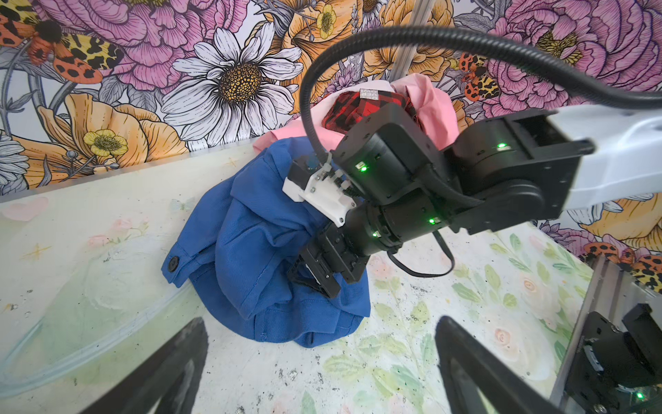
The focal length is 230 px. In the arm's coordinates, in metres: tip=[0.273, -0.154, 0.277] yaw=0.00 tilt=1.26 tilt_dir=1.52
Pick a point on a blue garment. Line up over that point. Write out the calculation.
Blue garment: pixel (247, 230)
Going straight down, the gripper lands at: (284, 413)
Error right in the picture ≈ -0.069 m
Error up in the picture ≈ 0.149 m
Picture right, in the arm's axes = (cos(yaw), sin(yaw)) = (cos(0.00), sin(0.00)) = (1.000, 0.000)
Picture up, in the arm's axes = (-sin(yaw), cos(yaw)) = (0.000, 1.000)
Move = error right * picture right + error up * picture up = -0.069 * (1.000, 0.000) + 0.149 * (0.000, 1.000) = (-0.069, 0.149) m
Goal = tip + move = (0.273, -0.154) + (-0.069, 0.149) = (0.204, -0.005) m
Distance to move = sqrt((-0.069)^2 + 0.149^2) = 0.164 m
Lined up before the move (within 0.02 m)? 0.164 >= 0.02, so no
